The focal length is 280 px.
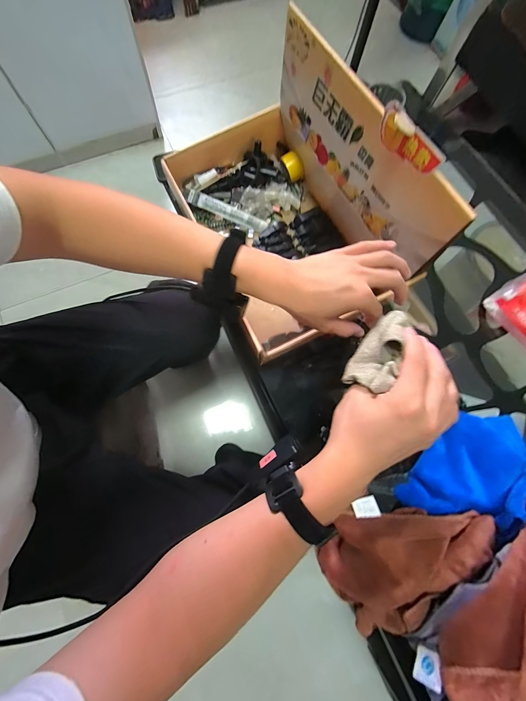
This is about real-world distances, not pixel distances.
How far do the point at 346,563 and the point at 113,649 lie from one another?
287mm

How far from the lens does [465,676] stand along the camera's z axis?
0.962 ft

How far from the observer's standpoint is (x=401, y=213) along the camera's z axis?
1.258 feet

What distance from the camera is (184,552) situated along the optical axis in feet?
0.90

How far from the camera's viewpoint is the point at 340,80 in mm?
376

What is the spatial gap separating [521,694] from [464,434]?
0.26m

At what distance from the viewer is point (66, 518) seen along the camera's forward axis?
340 millimetres

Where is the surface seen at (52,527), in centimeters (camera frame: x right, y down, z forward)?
(-26.0, 21.7, 32.9)

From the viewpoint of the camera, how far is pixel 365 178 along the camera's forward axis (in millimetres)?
412

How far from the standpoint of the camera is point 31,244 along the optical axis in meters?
0.25

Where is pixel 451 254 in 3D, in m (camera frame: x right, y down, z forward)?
(0.616, -0.318, 0.943)

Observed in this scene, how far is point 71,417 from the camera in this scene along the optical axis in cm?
41.0

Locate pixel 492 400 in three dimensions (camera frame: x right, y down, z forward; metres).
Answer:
(0.431, 0.093, 0.550)

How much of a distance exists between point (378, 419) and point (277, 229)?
432 millimetres

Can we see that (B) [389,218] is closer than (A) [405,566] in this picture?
No

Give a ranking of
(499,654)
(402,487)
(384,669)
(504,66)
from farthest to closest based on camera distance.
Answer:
(504,66)
(384,669)
(402,487)
(499,654)

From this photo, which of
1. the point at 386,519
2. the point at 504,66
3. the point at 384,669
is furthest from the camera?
the point at 504,66

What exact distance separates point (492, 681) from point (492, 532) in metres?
0.14

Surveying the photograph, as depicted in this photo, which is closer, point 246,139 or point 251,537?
point 251,537

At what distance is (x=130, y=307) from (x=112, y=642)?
37.3cm

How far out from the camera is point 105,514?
0.35 meters

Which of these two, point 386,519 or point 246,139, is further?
point 246,139

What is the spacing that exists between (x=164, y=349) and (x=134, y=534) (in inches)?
9.95
